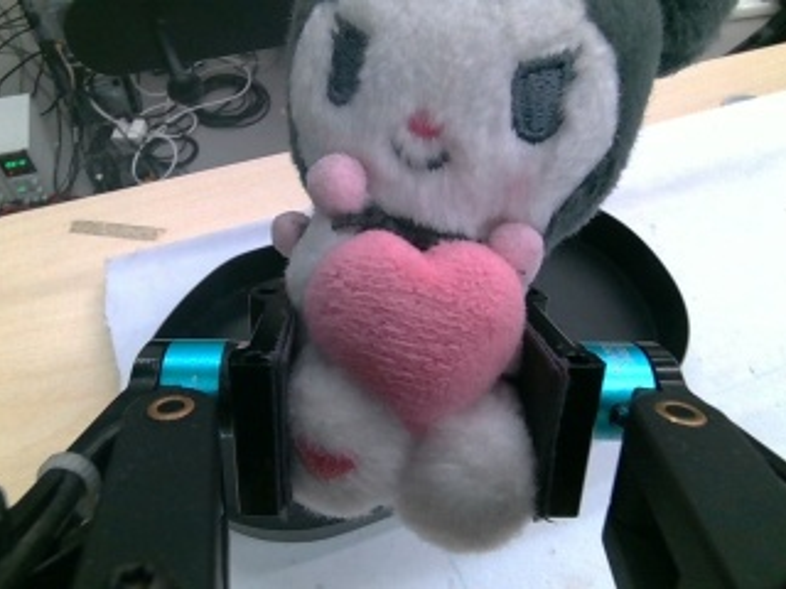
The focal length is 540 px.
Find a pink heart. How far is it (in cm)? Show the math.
Location: (416, 312)
Edge pixels: (341, 243), (495, 378)
Size in pixels = √((495 − 341)² + (378 − 243)²) = 205 px
Physical size ≈ 3.2 cm
Distance from the camera = focal length × physical size ÷ size in pixels = 540 × 3.2 ÷ 205 = 8.4 cm
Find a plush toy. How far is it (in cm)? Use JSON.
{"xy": [470, 99], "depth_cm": 7.8}
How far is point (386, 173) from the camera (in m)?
0.085
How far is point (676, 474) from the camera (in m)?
0.060
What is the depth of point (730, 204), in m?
0.380
